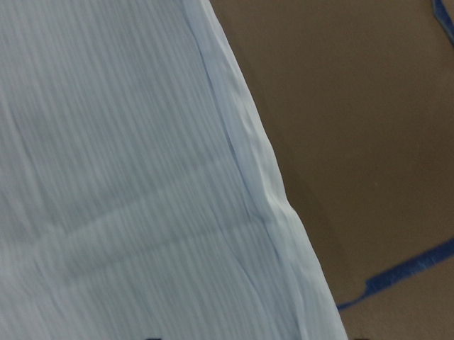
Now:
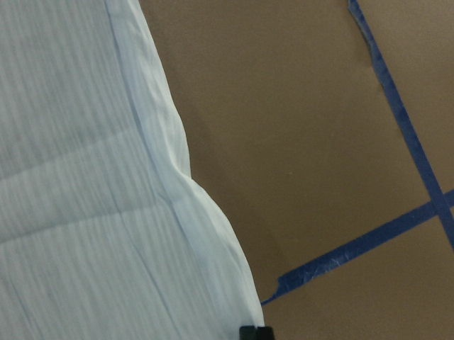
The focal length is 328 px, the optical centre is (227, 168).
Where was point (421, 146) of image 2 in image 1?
out of view
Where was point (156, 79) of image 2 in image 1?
[245, 110]
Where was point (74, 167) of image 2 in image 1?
[181, 192]
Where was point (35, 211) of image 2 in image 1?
[153, 231]
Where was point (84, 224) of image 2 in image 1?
[192, 241]
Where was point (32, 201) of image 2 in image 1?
[151, 223]
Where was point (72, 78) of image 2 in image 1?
[173, 114]
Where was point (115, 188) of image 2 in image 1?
[216, 209]
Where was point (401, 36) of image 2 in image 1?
out of view
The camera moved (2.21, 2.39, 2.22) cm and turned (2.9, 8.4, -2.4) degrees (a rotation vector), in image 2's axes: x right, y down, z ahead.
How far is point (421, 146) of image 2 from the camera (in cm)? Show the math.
In image 1: out of view, so can't triangulate
Depth ≈ 21.6 cm
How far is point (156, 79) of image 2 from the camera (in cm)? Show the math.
In image 1: (245, 110)
Lens distortion: small
Corrected for the turn = (245, 110) rotated by (-2.9, -8.4, 2.4) degrees = (199, 127)
Disparity in y = 127 - 79 = 48 px
Pixels from centre = 127 - 168 = -41 px
Depth = (focal length · move down - pixels from centre · move ahead) / disparity = (328 · 2.39 - (-41) · 2.22) / 48 = (783.92 - (-91.02)) / 48 = 874.94 / 48 = 18.2 cm
